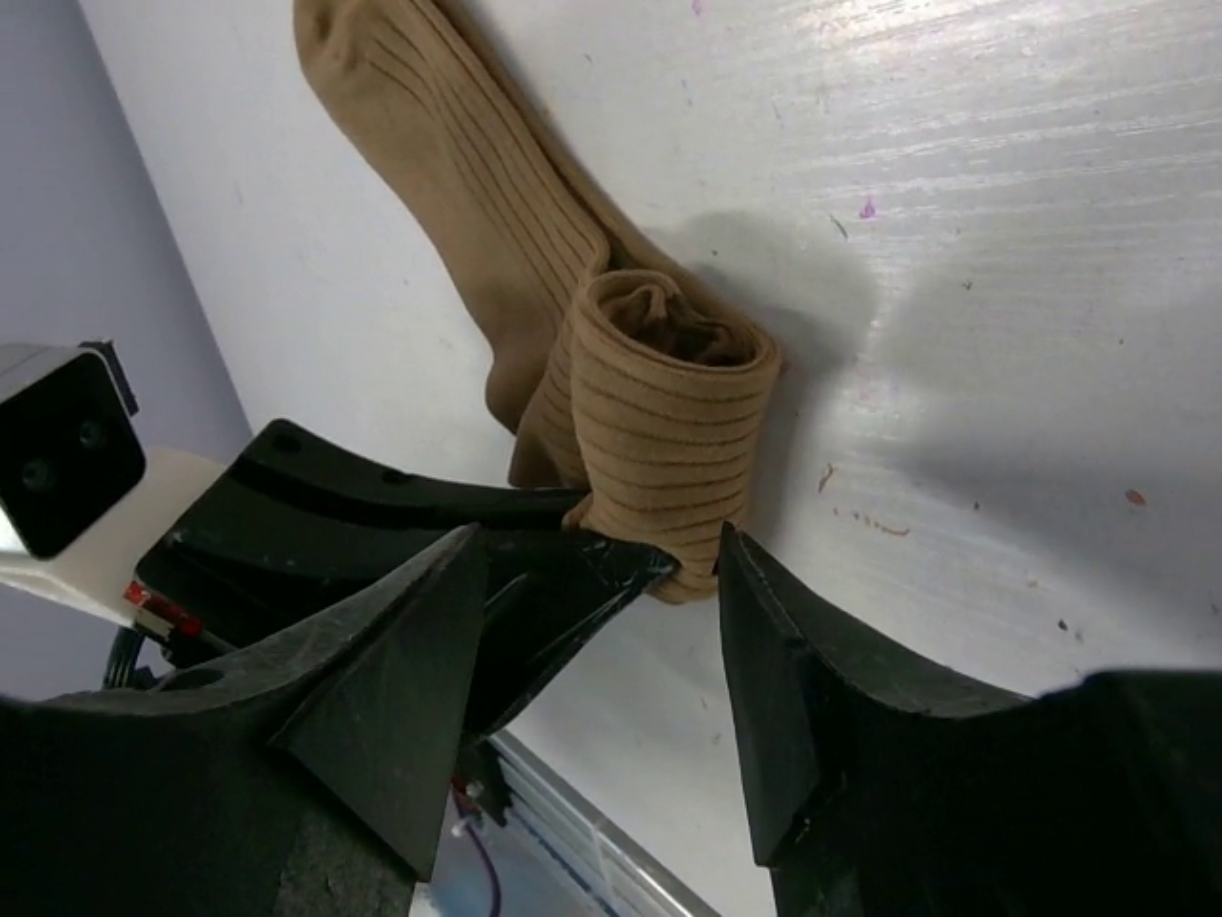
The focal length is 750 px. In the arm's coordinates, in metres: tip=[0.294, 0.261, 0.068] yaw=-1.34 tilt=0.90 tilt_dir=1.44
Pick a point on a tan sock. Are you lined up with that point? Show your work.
Tan sock: at (631, 381)
Where the gripper would land if it went straight down: (729, 476)
Gap right in the picture ≈ -0.015 m
Gap up in the picture ≈ 0.024 m
Picture right, in the arm's axes = (cos(yaw), sin(yaw)) = (cos(-1.34), sin(-1.34)) = (0.229, -0.973)
Picture up, in the arm's axes = (-sin(yaw), cos(yaw)) = (0.973, 0.229)
Move = gap right × picture right + gap up × picture up = -0.015 × (0.229, -0.973) + 0.024 × (0.973, 0.229) = (0.020, 0.020) m
New position = tip + move = (0.294, 0.261) + (0.020, 0.020) = (0.314, 0.281) m
Distance to move = √(0.020² + 0.020²) = 0.028 m
Lined up (within 0.02 m)? 0.028 ≥ 0.02, so no
